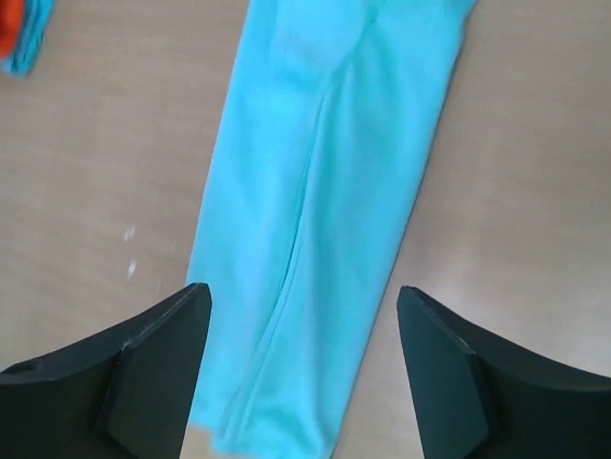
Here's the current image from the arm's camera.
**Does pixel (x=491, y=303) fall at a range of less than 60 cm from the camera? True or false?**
True

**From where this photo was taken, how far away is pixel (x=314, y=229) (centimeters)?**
Close to 39.0 cm.

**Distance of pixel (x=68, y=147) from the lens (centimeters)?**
Close to 55.2 cm.

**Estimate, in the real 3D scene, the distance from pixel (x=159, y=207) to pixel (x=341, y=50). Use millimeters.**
Looks like 267 mm.

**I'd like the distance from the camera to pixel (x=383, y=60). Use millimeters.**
Estimated at 340 mm.

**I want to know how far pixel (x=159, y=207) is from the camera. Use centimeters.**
48.7 cm from the camera.

